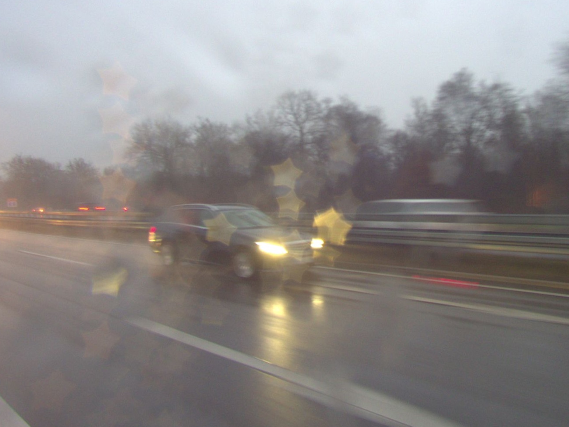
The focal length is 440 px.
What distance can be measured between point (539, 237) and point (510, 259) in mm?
1561

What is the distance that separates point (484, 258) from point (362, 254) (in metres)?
2.83

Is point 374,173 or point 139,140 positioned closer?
point 374,173

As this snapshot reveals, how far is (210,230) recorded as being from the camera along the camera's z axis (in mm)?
9954

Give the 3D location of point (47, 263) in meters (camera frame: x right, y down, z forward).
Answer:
(-6.39, 1.30, 12.36)

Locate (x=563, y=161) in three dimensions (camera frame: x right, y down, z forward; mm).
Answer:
(18171, -3281, 27101)

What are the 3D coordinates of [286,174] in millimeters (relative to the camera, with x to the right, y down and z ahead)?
(322, -4414, 50106)

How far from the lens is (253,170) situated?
52.7m

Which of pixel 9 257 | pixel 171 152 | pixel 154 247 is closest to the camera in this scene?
pixel 154 247

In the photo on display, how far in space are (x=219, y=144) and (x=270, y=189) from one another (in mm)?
9917

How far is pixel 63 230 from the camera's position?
89.8 ft

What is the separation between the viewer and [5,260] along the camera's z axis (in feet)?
44.0

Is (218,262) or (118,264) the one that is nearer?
(218,262)

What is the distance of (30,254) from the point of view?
15.2 meters

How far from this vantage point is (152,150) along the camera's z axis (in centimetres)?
7479

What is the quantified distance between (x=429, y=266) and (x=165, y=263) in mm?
6164

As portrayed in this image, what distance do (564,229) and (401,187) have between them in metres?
27.6

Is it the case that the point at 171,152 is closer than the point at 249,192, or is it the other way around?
the point at 249,192

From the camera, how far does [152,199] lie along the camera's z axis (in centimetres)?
7455

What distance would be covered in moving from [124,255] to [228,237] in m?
3.79

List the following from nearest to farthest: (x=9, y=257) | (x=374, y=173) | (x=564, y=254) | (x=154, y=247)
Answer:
(x=564, y=254)
(x=154, y=247)
(x=9, y=257)
(x=374, y=173)

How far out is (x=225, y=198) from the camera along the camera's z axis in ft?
189

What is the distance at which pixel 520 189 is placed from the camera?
107 ft
